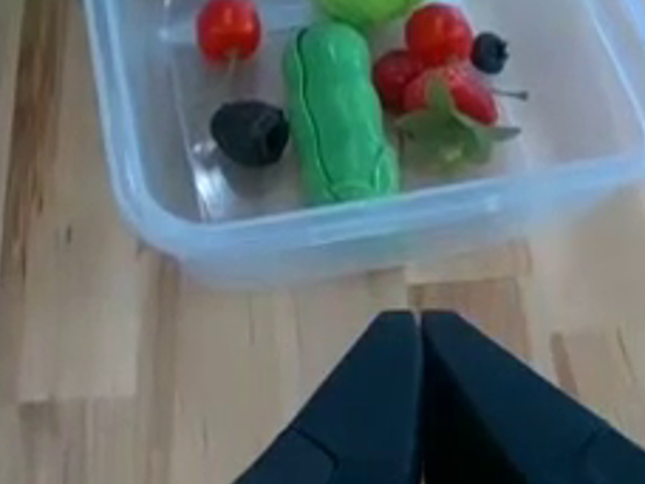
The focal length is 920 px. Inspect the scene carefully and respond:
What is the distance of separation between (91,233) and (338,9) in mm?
120

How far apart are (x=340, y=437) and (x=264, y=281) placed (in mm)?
232

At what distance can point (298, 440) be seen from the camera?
7.3 centimetres

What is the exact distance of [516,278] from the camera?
1.028 ft

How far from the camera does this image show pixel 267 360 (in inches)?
11.57

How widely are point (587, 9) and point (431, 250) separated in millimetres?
95

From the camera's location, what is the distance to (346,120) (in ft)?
1.005

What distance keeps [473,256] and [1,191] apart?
0.536 ft

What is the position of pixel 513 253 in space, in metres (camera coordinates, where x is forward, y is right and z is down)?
(0.318, 0.066, 0.004)

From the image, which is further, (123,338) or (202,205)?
(202,205)

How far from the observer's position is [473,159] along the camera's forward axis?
32.0 cm

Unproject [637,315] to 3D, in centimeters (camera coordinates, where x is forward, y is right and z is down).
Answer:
(31.1, 10.7, 2.5)

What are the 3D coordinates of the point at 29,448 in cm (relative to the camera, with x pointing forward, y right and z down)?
(27.6, -8.6, 6.1)

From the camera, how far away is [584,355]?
302 mm

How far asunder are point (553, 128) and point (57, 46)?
0.188m

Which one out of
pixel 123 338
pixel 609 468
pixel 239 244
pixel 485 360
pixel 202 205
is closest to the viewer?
pixel 609 468

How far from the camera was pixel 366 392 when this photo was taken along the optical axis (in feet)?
0.269

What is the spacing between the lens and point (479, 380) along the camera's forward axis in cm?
8.5

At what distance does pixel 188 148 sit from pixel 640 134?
0.154 m

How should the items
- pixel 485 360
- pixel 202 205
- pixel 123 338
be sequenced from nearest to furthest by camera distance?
pixel 485 360 → pixel 123 338 → pixel 202 205

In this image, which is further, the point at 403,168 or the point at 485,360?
the point at 403,168

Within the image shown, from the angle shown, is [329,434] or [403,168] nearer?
[329,434]

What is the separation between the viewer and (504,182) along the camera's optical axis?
0.259 metres
